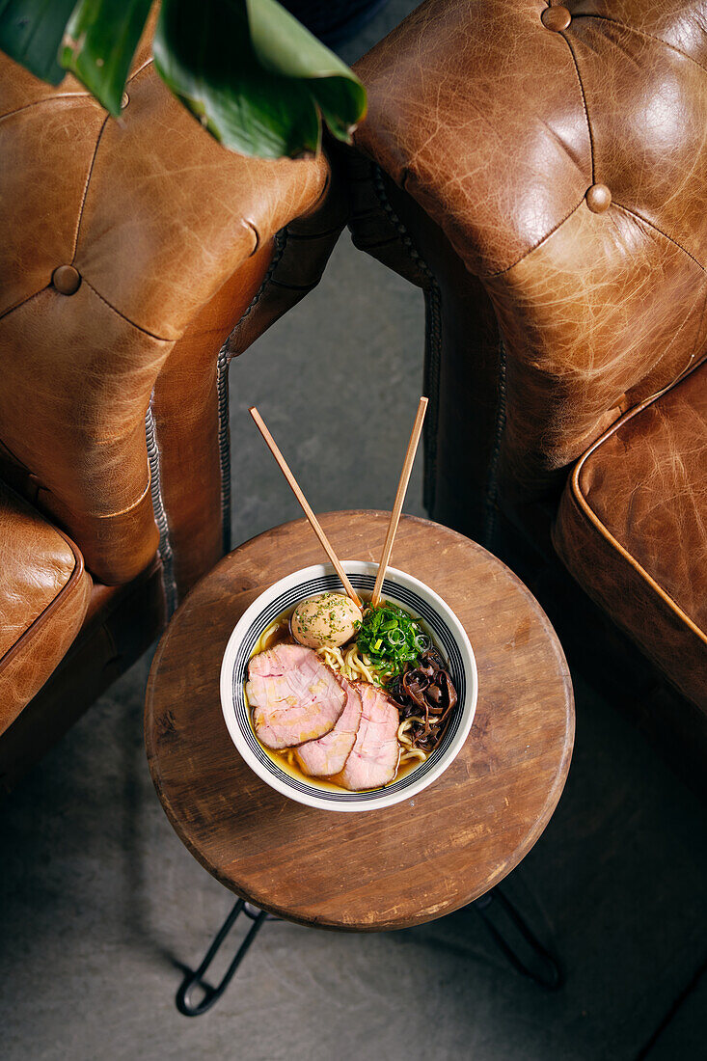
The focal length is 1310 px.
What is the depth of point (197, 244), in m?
0.987
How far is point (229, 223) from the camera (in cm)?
99.2
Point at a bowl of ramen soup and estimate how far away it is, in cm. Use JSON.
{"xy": [348, 688], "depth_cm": 106.7}
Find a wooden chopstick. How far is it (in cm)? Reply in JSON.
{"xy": [400, 500], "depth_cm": 104.2}
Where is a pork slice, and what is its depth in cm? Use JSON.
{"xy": [292, 696], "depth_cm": 105.5}
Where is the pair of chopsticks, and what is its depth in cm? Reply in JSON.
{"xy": [318, 526], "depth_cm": 106.1}
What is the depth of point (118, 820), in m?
1.432
